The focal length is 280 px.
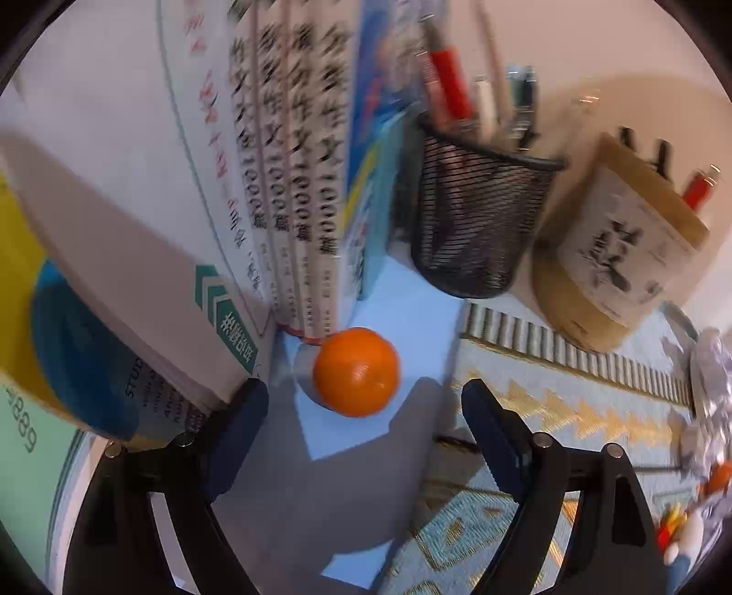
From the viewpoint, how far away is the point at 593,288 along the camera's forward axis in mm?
109

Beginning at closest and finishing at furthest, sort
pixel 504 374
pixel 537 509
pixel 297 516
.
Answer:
pixel 537 509
pixel 297 516
pixel 504 374

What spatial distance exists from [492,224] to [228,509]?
0.614 feet

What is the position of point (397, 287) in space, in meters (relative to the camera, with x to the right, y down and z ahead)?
(0.022, -0.012, 0.181)

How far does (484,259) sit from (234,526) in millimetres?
186

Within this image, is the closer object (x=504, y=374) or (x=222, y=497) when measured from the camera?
(x=222, y=497)

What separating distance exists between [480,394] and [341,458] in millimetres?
70

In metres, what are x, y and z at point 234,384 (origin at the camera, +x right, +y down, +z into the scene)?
(-0.050, 0.030, 0.097)

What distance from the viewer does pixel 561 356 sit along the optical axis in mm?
146

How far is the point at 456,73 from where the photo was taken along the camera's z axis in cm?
7.8

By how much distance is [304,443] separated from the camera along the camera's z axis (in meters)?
0.120

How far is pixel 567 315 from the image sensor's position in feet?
0.433

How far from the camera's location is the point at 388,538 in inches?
3.66

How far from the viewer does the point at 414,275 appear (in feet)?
0.616

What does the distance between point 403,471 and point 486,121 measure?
15.9 cm

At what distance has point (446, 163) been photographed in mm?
105

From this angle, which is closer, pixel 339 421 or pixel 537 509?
pixel 537 509

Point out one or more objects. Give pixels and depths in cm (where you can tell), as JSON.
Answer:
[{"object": "orange", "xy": [355, 370]}, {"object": "black mesh pen cup", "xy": [476, 214]}, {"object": "pale blue sheet", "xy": [411, 320], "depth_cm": 16.5}, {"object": "leaning book", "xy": [114, 297]}, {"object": "tan pen holder", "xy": [613, 246]}]
